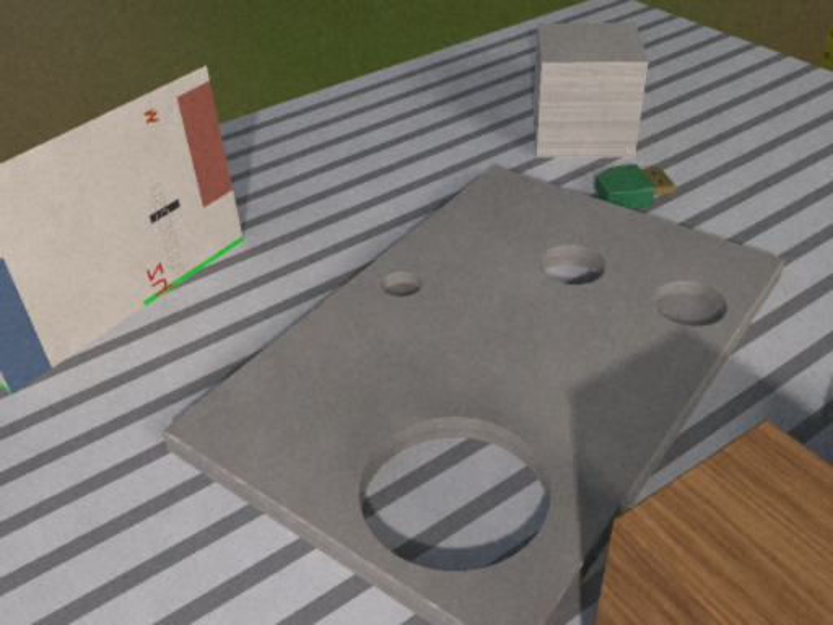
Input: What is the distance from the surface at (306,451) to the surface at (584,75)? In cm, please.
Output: Approximately 18.6 cm.
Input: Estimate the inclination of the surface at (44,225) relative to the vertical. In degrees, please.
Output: Approximately 0 deg.
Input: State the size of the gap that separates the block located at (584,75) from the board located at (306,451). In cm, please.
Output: Approximately 2.6 cm.
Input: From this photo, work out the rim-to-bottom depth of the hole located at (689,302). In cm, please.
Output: Approximately 0.5 cm.
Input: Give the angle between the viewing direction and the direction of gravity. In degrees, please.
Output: Approximately 50 deg.
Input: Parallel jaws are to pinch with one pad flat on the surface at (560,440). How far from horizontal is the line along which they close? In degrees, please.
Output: Approximately 90 deg.
